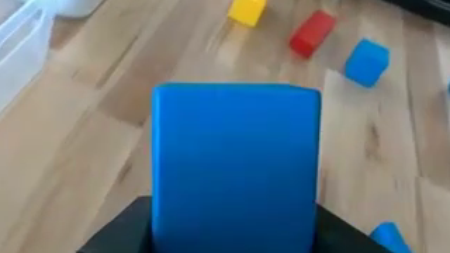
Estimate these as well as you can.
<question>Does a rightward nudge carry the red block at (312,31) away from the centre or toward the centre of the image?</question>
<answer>Away from the centre.</answer>
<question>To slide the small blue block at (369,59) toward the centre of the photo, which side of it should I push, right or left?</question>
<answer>Right.</answer>
